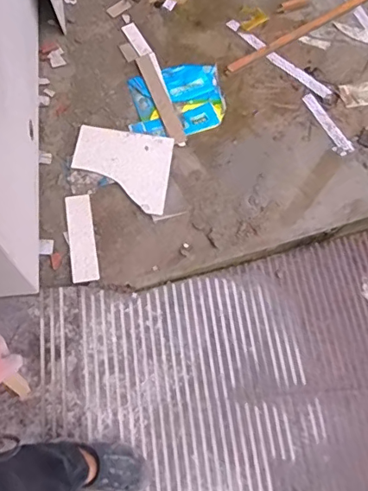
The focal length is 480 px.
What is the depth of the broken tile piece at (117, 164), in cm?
166.9
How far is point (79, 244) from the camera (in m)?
1.530
